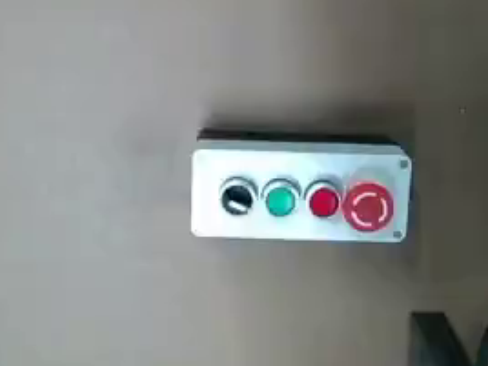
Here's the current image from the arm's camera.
### How long would the control box located at <259, 188> be if I held it up to a ruler?
1) 31.1cm 2) 17.0cm 3) 5.1cm 4) 9.3cm
2) 17.0cm

### How wide must the gripper open to fit around the control box located at <259, 188>?
1) 8.1cm 2) 5.1cm 3) 20.2cm 4) 12.8cm
1) 8.1cm

### Would the red button located at <368, 206> make it through a 9cm-wide passage?
1) Yes 2) No
1) Yes

